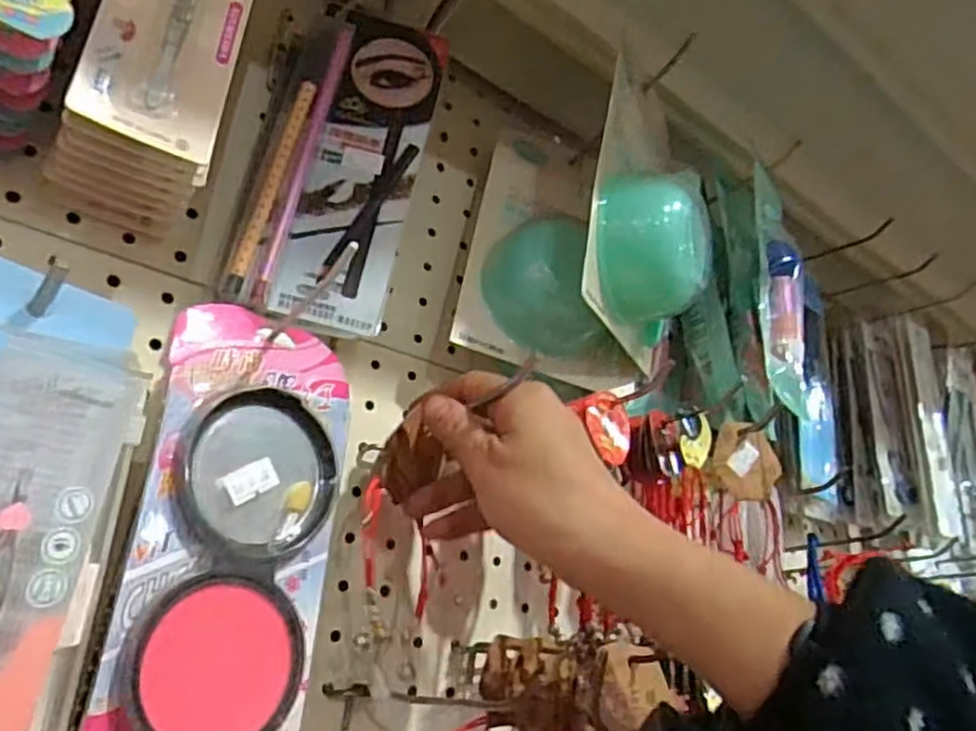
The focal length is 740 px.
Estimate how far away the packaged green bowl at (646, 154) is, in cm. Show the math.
Opposite edges: (622, 48), (650, 374)
Physical span ≈ 19.2 cm
Span in pixels = √((650 − 622)² + (374 − 48)²) = 327 px
Depth = focal length × physical span ÷ span in pixels = 740 × 19.2 ÷ 327 = 43.4 cm
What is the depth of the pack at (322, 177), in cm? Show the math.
Opposite edges: (380, 18), (303, 325)
Physical span ≈ 16.5 cm
Span in pixels = √((380 − 303)² + (325 − 18)²) = 317 px
Depth = focal length × physical span ÷ span in pixels = 740 × 16.5 ÷ 317 = 38.5 cm
